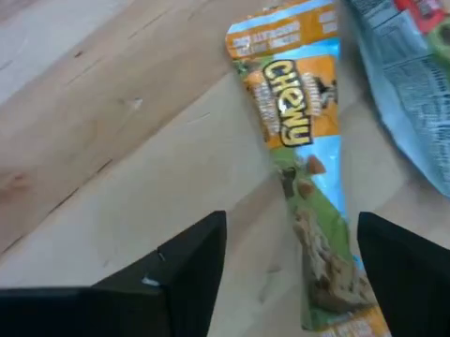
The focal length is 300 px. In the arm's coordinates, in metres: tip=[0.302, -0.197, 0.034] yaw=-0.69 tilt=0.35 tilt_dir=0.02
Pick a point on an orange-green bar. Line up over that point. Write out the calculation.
Orange-green bar: pixel (309, 178)
Spot straight below the gripper: (283, 216)
Gap right in the picture ≈ 0.006 m
Gap up in the picture ≈ 0.016 m
Picture right, in the arm's axes = (cos(yaw), sin(yaw)) = (cos(-0.69), sin(-0.69)) = (0.771, -0.637)
Picture up, in the arm's axes = (-sin(yaw), cos(yaw)) = (0.637, 0.771)
Move = gap right × picture right + gap up × picture up = 0.006 × (0.771, -0.637) + 0.016 × (0.637, 0.771) = (0.015, 0.009) m
Target = tip + move = (0.302, -0.197) + (0.015, 0.009) = (0.317, -0.188) m
Distance to move = √(0.015² + 0.009²) = 0.017 m
Lined up before the move (within 0.02 m)? 0.017 < 0.02, so yes
